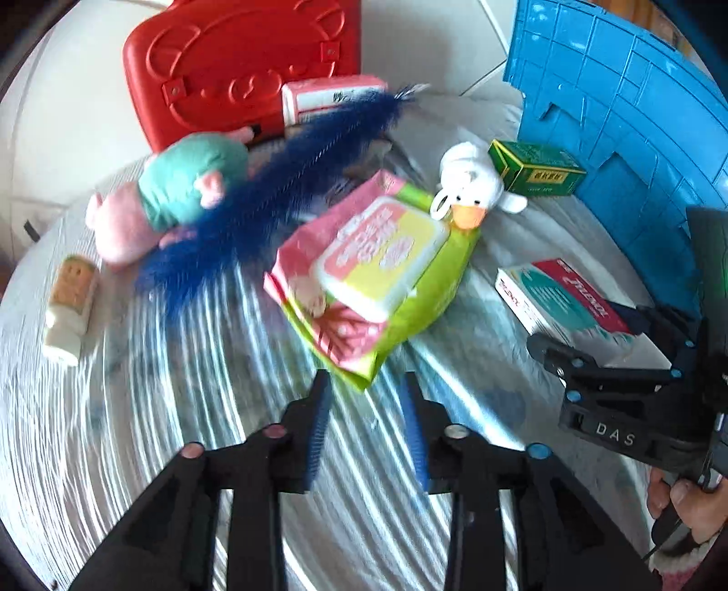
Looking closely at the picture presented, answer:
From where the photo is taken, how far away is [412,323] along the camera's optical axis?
16.5 cm

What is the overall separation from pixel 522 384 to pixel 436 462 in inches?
5.29

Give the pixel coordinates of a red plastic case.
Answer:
(237, 64)

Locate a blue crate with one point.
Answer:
[637, 127]

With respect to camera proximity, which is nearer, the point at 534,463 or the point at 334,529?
the point at 534,463

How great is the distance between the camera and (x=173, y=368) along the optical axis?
0.167 m

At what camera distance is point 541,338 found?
0.148m

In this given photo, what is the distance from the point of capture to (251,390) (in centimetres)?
16.5

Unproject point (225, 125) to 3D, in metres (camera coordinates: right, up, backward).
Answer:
(-0.151, 0.199, -0.235)

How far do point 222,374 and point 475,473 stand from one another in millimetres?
165

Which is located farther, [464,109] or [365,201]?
[464,109]

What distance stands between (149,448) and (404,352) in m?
0.198

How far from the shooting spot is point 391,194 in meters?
0.217

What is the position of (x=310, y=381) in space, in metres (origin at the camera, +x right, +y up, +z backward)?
(-0.032, -0.047, -0.171)

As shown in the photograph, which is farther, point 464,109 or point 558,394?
point 464,109

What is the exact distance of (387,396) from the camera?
0.167 metres

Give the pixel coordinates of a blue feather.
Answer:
(273, 182)

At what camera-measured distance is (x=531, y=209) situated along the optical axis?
0.261 m

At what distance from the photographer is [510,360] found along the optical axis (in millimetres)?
179

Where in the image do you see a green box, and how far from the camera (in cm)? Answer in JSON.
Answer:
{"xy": [537, 168], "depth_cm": 22.7}

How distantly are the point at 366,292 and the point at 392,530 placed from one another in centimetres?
14.8

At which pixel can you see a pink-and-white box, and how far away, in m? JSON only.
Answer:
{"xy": [328, 98], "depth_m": 0.227}

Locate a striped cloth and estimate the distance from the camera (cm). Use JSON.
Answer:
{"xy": [182, 432], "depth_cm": 14.6}
